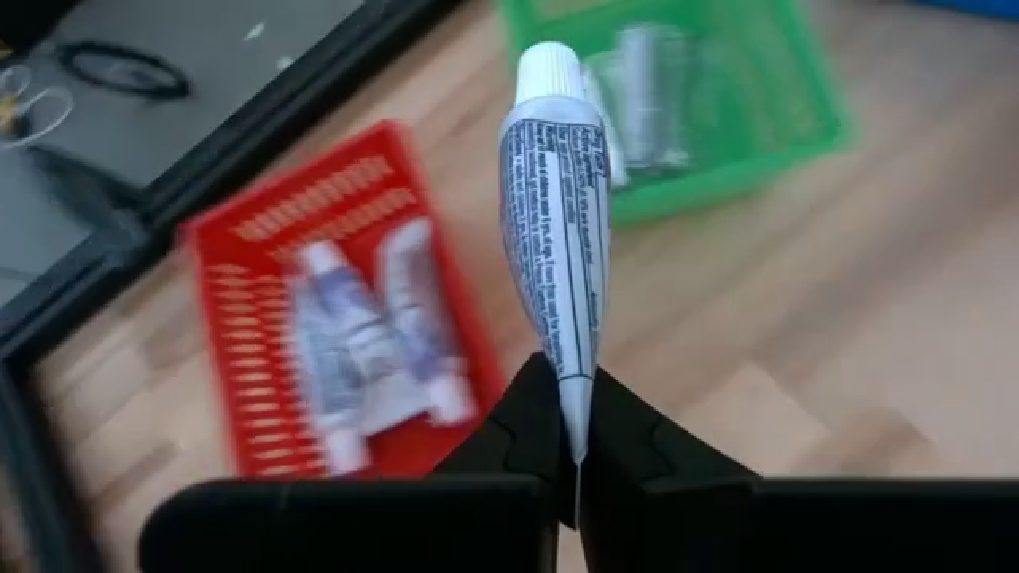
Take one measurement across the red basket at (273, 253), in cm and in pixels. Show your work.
Physical span ≈ 10.9 cm
Opposite edges: (217, 375), (459, 273)
Span in the image = √((459 - 217)² + (375 - 273)²) = 263 px
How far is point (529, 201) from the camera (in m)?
0.095
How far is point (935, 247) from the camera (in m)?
0.218
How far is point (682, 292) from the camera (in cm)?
23.5
